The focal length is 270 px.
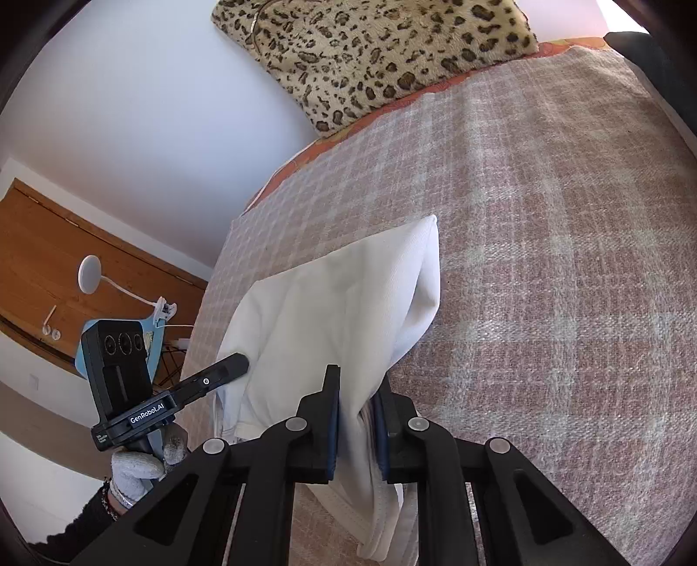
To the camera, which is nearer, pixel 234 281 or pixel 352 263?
pixel 352 263

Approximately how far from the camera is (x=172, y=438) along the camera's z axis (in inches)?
7.18

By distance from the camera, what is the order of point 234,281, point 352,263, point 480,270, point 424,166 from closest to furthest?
point 480,270, point 352,263, point 424,166, point 234,281

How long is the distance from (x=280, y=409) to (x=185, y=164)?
872 millimetres

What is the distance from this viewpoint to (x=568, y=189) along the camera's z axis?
0.10 metres

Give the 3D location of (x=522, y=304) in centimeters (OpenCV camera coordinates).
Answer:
(7.5, 0.1, 10.0)

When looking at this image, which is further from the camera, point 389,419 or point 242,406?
point 242,406

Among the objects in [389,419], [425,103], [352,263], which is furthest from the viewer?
[425,103]

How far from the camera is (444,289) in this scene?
0.434 feet

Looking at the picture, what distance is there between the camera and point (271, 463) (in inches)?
2.37

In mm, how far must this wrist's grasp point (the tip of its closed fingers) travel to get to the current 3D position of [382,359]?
32

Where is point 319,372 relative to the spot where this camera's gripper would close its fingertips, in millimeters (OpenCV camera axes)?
(-20, 3, 19)

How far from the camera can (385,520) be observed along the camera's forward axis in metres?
0.09

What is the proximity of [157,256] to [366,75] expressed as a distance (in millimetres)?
1706

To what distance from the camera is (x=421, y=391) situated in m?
0.12

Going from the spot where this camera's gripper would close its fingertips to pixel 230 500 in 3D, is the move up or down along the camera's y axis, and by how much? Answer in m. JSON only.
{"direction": "down", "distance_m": 0.020}

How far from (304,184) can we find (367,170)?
137 mm

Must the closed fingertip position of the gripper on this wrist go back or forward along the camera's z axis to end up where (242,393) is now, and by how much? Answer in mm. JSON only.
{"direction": "forward", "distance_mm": 68}

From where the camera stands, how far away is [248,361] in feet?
0.68

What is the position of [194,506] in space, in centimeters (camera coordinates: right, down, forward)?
(-3.6, 4.7, 4.0)

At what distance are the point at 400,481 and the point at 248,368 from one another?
0.560ft

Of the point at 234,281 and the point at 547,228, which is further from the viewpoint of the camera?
the point at 234,281

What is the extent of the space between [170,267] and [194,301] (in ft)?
0.92

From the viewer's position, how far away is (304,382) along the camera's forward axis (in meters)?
0.15

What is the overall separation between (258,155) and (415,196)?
1.988 ft

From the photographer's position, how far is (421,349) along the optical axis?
0.421ft

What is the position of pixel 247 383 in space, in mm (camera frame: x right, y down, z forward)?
(-83, 65, 196)
